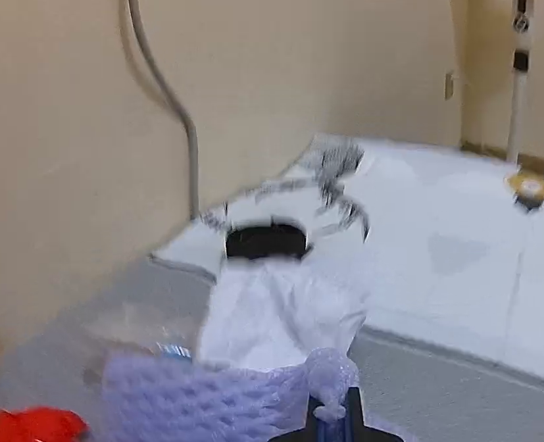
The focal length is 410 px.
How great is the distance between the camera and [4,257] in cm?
24.0

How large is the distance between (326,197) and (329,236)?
0.254 feet

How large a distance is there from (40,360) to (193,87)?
262mm

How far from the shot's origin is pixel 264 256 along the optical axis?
1.044ft

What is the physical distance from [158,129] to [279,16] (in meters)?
0.213

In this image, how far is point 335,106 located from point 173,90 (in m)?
0.301

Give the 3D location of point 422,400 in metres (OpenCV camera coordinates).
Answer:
(0.076, 0.090, 0.182)

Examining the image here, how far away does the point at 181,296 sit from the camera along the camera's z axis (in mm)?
290

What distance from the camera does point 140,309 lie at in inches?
11.09

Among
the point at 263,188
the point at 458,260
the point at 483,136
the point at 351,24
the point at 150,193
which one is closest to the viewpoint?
the point at 458,260

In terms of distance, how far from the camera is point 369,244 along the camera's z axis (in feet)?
1.067

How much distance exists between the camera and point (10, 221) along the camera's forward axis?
0.242 m

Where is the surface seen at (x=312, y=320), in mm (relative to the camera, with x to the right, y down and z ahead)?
(21, 52, 206)

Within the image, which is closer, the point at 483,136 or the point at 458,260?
the point at 458,260

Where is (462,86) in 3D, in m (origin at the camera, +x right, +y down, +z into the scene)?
(0.630, -0.498, 1.247)

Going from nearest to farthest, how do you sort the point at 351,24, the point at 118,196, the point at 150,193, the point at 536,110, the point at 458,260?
the point at 458,260, the point at 118,196, the point at 150,193, the point at 351,24, the point at 536,110

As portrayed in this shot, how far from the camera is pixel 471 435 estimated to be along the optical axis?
156 millimetres

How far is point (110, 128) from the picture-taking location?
0.984 ft

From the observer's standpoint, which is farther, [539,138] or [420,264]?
[539,138]

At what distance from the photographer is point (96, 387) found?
0.219 m

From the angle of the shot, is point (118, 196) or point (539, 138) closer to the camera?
point (118, 196)

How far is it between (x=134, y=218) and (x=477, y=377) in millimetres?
288

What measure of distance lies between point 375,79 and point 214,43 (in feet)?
1.315
